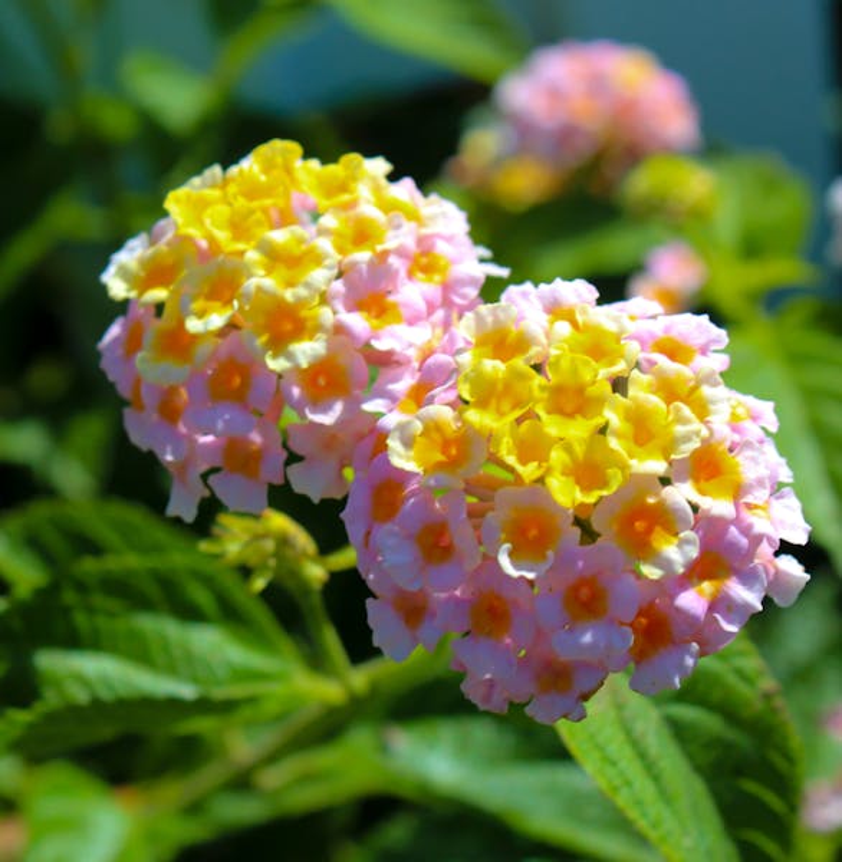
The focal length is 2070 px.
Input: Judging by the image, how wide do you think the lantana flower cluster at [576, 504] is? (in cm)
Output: That'd be about 3.1 centimetres.
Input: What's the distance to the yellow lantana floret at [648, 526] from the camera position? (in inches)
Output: Around 5.6 inches.
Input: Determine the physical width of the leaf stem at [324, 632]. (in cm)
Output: Looks like 0.2 centimetres.
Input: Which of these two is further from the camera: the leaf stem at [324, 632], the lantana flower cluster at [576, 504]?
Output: I'd go with the leaf stem.
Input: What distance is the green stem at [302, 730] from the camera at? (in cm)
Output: Depth: 19.3 centimetres.
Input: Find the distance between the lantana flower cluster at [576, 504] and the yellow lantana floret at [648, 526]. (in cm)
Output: My estimate is 0.5 centimetres.
